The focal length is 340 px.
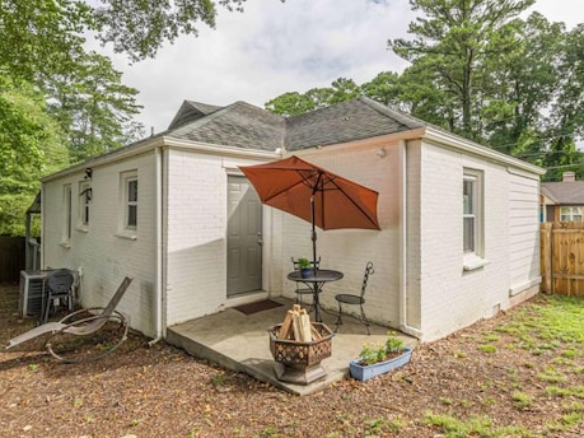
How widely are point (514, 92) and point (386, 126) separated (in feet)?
77.1

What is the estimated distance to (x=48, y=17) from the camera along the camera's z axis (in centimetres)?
684

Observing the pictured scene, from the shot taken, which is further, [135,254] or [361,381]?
[135,254]

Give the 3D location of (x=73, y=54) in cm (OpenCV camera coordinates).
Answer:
(-480, -366, 752)

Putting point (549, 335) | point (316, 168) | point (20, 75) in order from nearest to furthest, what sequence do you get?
1. point (316, 168)
2. point (549, 335)
3. point (20, 75)

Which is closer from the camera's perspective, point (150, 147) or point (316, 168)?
point (316, 168)

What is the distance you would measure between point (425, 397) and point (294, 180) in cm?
297

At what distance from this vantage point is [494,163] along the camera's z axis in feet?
21.4

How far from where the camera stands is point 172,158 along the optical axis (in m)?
5.41

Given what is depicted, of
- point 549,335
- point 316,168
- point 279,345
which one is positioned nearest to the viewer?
point 279,345

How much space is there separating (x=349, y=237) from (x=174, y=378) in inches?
124

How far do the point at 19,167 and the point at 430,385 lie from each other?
421 inches

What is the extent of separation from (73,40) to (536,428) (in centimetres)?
982

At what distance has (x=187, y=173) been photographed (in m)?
5.59

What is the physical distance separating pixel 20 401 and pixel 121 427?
1.52m

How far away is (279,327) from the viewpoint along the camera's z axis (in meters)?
4.17

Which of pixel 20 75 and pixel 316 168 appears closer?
pixel 316 168

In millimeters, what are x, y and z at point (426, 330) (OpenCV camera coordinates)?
(1947, 1582, 4790)

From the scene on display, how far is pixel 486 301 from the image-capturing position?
243 inches

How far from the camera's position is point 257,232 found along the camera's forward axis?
6.63 meters

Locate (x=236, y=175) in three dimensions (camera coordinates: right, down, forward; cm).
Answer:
(-101, -82, 621)

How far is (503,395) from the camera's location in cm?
343

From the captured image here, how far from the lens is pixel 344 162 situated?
5.63 meters
